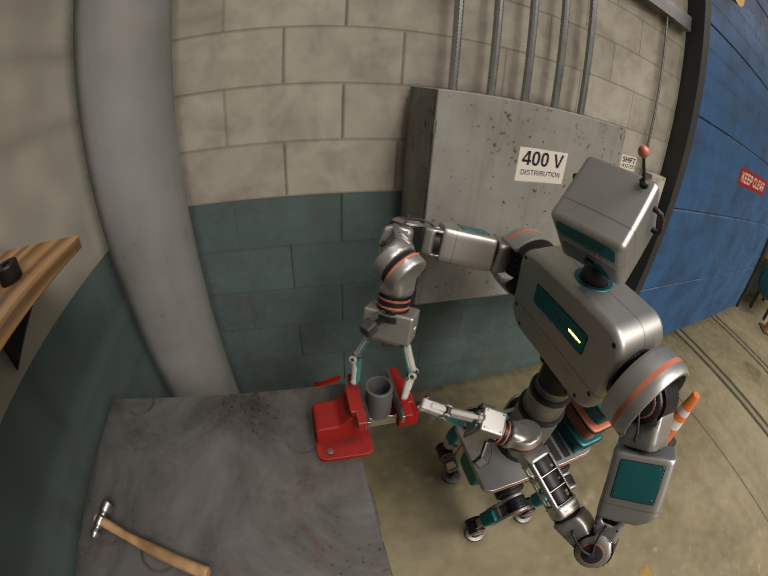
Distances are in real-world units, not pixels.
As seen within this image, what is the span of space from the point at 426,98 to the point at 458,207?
36.5cm

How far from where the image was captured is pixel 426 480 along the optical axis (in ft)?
4.952

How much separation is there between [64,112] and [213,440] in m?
0.919

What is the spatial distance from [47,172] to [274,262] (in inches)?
35.69

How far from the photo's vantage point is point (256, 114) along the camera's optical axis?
99.8cm

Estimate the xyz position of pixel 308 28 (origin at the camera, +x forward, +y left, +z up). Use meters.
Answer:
(0.875, 0.241, 0.827)

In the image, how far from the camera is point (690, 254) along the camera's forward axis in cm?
190.5

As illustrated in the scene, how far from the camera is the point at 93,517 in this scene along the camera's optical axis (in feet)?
1.535

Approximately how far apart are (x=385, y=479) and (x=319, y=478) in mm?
988

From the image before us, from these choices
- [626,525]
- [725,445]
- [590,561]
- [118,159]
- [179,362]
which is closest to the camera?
[590,561]

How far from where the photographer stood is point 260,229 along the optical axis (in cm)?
123.2

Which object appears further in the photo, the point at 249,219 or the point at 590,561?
the point at 249,219

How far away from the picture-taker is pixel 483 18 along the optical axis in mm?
952

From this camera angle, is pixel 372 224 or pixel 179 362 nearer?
pixel 179 362

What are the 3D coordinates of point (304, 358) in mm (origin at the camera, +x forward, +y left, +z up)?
(1645, 388, -344)

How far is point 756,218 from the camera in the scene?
203.0 centimetres

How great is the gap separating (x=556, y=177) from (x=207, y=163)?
4.049 ft

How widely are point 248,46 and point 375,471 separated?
72.56 inches

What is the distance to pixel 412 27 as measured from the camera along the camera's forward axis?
3.082 feet

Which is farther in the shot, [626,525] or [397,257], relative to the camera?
[626,525]

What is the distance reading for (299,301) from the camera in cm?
145.4

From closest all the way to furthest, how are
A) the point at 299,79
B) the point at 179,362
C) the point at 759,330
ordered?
the point at 299,79, the point at 179,362, the point at 759,330

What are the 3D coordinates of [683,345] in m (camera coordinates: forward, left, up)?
(2.351, -2.778, -0.533)
